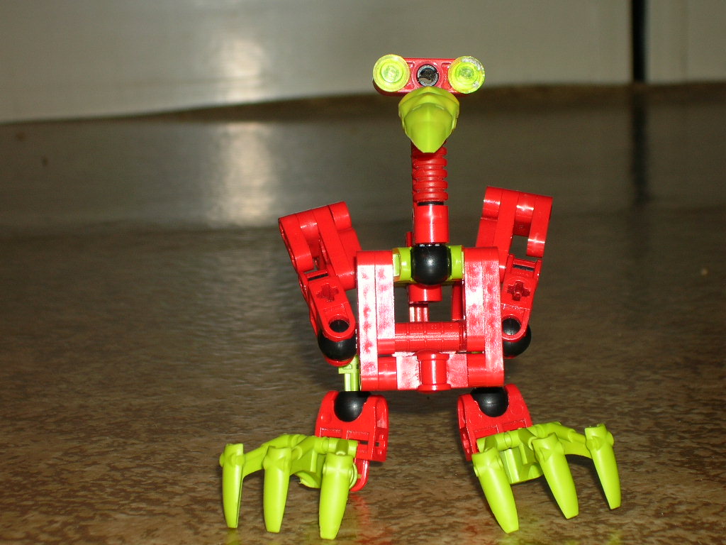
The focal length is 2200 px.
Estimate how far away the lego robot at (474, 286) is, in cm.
49.7
